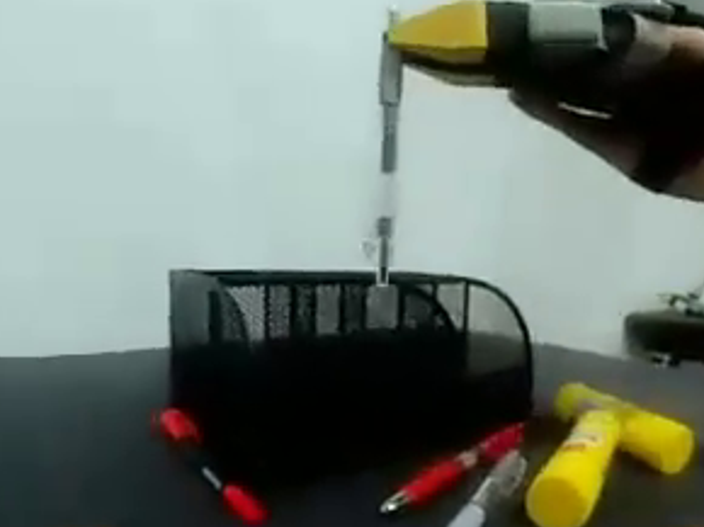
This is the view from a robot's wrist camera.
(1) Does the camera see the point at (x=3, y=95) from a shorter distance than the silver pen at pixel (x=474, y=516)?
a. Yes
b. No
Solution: b
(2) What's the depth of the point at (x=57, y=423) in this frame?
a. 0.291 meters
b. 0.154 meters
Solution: a
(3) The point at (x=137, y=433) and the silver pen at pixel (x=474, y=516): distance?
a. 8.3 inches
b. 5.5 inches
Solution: a
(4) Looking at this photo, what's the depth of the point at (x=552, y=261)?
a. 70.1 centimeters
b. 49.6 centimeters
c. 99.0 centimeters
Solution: c
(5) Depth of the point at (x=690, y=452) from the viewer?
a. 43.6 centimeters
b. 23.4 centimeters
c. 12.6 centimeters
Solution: b
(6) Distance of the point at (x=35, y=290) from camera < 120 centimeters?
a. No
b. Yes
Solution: b
